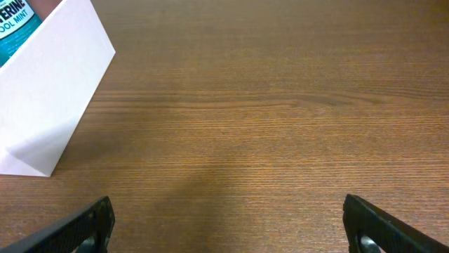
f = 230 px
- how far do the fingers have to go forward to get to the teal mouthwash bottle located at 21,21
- About 18.2 cm
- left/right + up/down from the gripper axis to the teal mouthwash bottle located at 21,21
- Left 20.7 cm; up 7.2 cm
